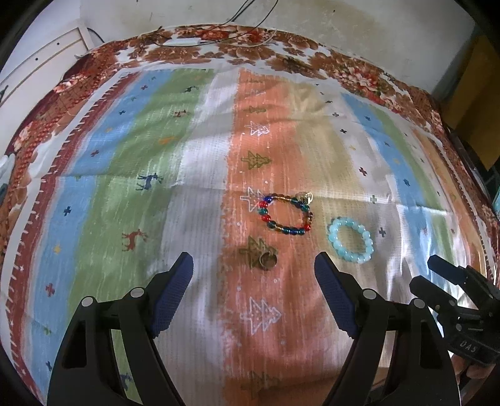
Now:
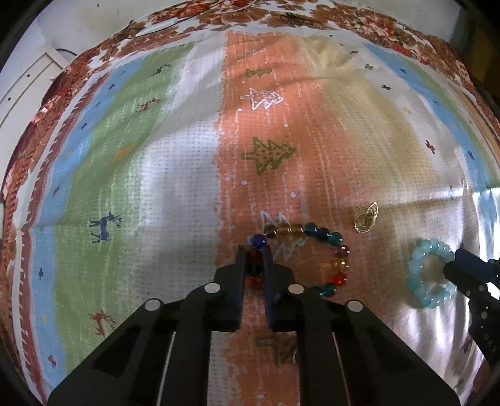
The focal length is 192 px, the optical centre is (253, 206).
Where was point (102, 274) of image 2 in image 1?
[143, 208]
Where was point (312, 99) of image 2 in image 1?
[287, 134]
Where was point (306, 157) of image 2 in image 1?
[276, 165]
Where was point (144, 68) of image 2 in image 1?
[174, 81]
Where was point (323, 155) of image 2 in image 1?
[286, 166]
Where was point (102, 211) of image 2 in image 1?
[150, 171]
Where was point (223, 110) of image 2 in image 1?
[234, 131]
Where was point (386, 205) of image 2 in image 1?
[319, 196]
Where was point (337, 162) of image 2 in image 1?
[293, 170]
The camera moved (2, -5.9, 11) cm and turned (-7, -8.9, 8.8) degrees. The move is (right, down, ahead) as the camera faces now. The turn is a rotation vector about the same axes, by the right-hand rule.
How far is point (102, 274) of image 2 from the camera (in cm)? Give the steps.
In image 1: (143, 208)
Lens distortion: too large to triangulate
Depth ≈ 10.8 cm
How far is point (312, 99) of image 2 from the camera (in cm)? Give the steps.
In image 1: (287, 134)
Lens distortion: too large to triangulate
Depth ≈ 17.2 cm
